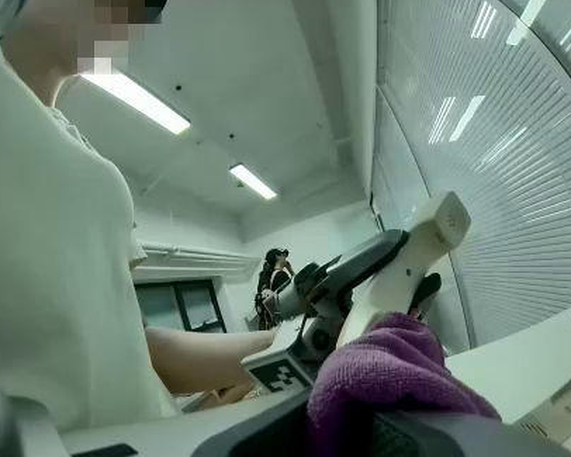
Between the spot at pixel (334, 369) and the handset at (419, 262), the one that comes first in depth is the spot at pixel (334, 369).
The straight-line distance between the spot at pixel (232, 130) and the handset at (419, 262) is 350 centimeters.
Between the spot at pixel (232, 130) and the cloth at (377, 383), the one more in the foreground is the cloth at (377, 383).
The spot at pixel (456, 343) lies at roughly 118 centimeters from the camera.
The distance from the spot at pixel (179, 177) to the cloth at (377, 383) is 414 centimeters.
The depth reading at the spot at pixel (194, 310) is 361 centimeters.
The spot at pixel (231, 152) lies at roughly 340 centimeters from the camera.
